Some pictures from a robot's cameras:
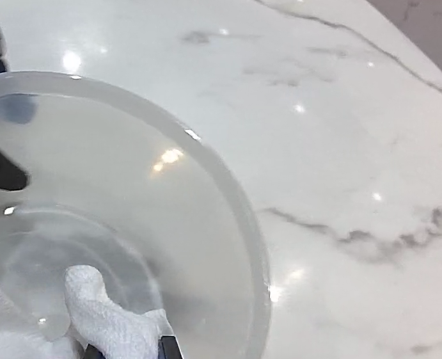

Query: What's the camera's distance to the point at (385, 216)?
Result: 0.324 m.
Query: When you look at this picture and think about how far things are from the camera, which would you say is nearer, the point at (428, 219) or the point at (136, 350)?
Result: The point at (136, 350).
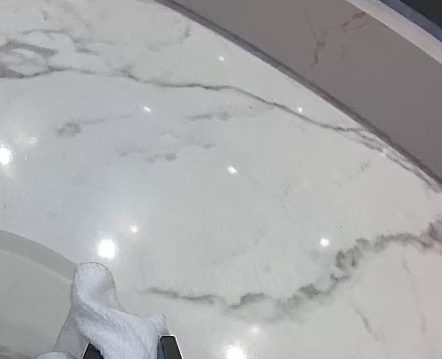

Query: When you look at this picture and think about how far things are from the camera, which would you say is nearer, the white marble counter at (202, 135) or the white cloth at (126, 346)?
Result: The white cloth.
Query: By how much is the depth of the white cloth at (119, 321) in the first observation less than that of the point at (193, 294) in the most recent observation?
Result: 0.160 m.
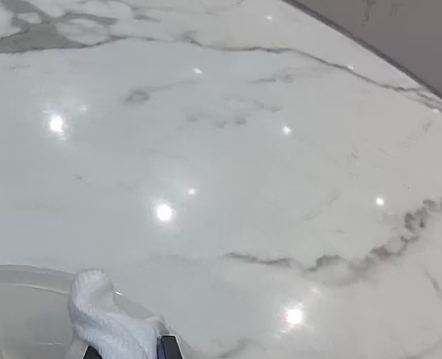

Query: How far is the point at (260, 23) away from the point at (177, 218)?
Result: 0.283 m.
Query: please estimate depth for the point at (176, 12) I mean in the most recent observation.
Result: 0.469 m.
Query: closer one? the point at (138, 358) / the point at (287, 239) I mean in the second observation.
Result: The point at (138, 358).
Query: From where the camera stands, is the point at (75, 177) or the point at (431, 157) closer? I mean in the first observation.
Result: The point at (75, 177).
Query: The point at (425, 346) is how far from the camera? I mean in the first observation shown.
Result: 0.277 m.
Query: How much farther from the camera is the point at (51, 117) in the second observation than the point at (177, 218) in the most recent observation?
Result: 0.062 m.
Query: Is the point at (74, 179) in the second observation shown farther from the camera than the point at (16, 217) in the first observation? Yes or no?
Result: Yes.
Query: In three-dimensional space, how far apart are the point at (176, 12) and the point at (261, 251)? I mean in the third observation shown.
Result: 0.285 m.
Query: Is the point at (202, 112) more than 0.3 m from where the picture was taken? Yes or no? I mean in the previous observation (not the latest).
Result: Yes.
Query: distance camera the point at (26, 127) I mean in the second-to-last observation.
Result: 0.342 m.
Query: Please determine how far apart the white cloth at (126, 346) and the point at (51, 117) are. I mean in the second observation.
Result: 0.279 m.
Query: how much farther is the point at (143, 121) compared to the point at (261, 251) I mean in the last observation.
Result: 0.054 m.
